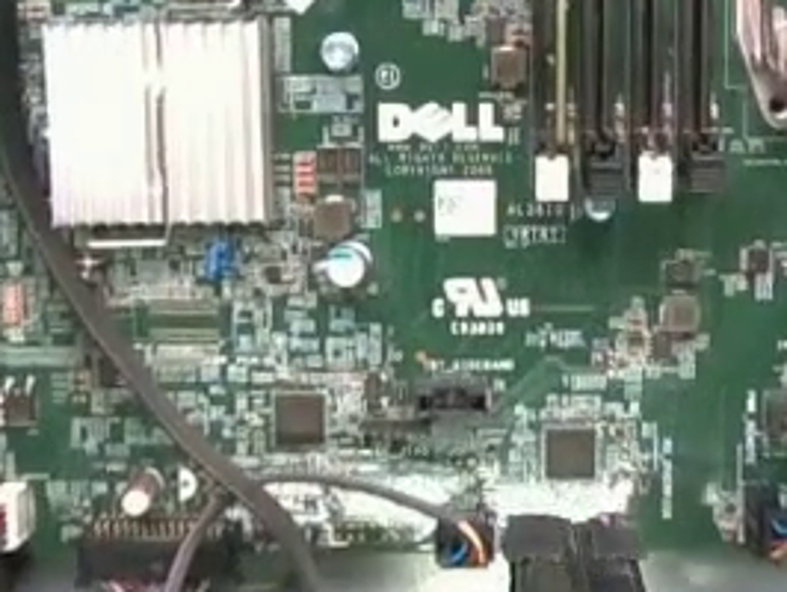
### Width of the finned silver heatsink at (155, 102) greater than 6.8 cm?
nope

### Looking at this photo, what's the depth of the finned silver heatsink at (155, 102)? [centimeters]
23.9

